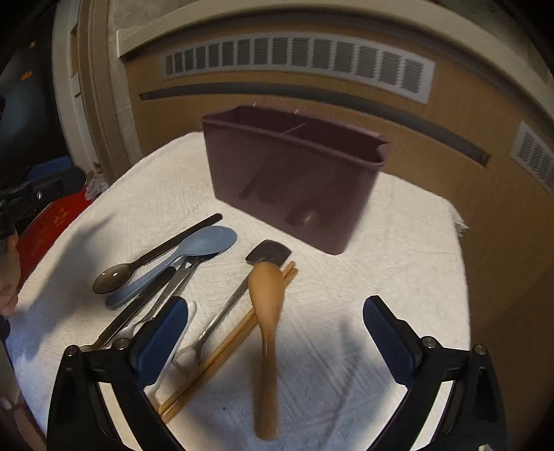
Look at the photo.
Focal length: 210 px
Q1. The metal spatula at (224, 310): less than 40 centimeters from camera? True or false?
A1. True.

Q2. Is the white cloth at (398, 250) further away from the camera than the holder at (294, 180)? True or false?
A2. True.

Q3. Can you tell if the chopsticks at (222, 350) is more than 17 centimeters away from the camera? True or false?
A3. False.

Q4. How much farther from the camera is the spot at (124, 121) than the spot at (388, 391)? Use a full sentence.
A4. Taking the spot at (388, 391) as the reference, the spot at (124, 121) is farther away by 38.1 centimeters.

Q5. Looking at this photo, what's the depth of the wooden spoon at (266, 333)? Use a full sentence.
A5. Along the camera's viewing axis, the wooden spoon at (266, 333) is 14.7 centimeters out.

